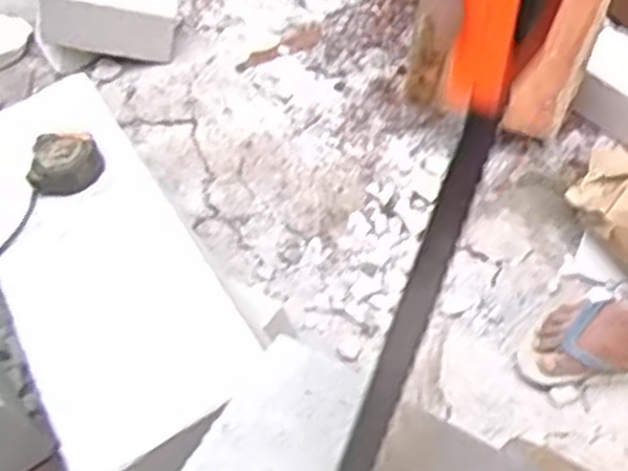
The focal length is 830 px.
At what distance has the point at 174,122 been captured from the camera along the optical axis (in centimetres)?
138.0

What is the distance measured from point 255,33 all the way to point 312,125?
211mm

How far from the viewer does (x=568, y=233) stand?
128.9 centimetres

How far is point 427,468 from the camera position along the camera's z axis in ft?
1.497

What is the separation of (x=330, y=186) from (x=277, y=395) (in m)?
0.880

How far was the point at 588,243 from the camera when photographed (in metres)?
1.275

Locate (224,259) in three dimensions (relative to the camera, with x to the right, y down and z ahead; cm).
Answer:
(-13.3, 3.6, 127.3)

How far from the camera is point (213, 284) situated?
0.942 m

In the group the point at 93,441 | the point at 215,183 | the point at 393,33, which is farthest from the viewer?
the point at 393,33

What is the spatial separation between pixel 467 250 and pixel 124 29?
0.660 m

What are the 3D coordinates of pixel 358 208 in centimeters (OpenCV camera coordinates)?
(7.3, -4.4, 134.1)

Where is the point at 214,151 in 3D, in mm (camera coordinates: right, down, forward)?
(-158, -135, 1349)

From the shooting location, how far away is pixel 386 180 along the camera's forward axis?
4.477ft

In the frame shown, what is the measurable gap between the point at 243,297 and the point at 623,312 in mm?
552

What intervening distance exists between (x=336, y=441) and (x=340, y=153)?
93.7 centimetres

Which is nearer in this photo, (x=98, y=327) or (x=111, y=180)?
(x=98, y=327)

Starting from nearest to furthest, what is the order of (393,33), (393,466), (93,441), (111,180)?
(393,466), (93,441), (111,180), (393,33)

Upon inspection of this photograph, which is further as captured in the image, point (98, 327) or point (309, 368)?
point (98, 327)

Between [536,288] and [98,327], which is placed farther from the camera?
[536,288]

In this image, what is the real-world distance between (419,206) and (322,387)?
35.02 inches

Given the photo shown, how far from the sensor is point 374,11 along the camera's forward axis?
1489 millimetres

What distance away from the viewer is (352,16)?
4.887 feet

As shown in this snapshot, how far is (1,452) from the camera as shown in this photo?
3.504 feet
